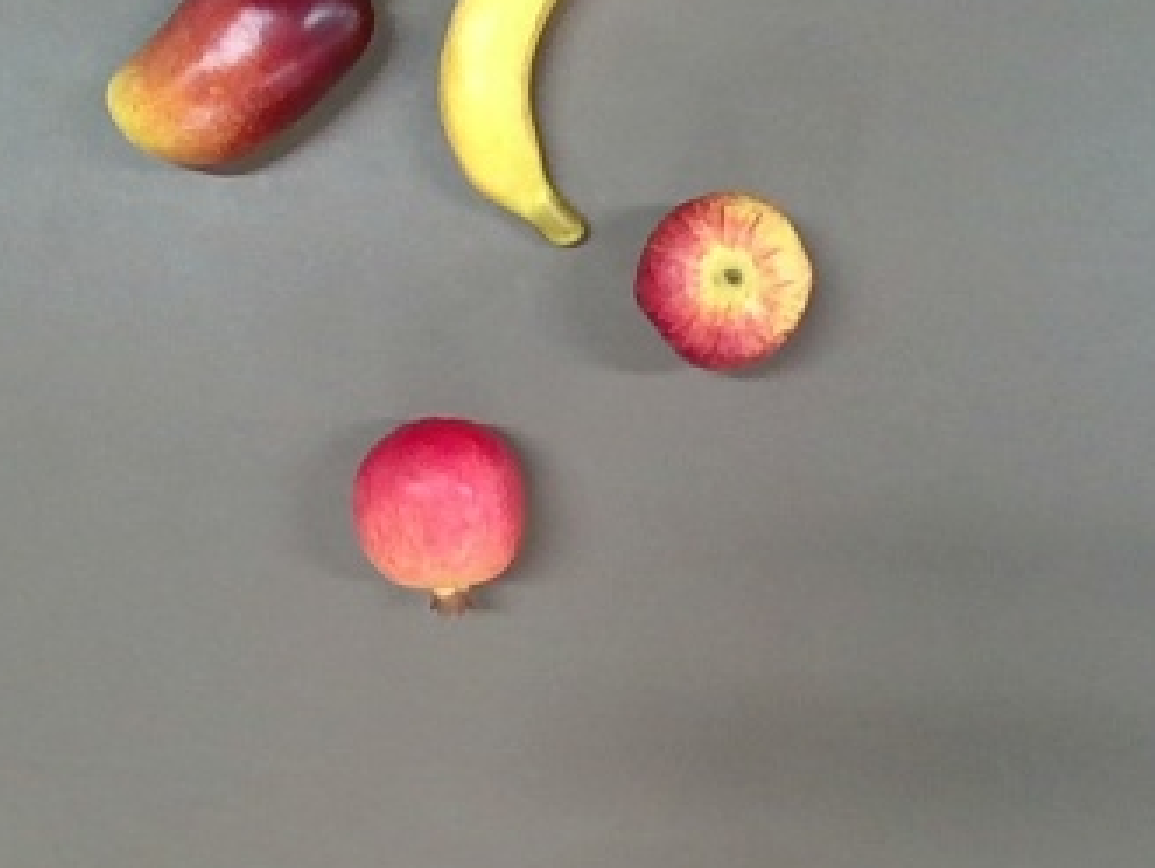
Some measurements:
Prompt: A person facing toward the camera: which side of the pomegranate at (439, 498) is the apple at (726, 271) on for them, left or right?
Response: Left.

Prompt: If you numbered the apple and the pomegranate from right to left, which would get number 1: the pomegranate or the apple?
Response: The apple.

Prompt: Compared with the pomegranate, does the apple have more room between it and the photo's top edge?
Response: No.

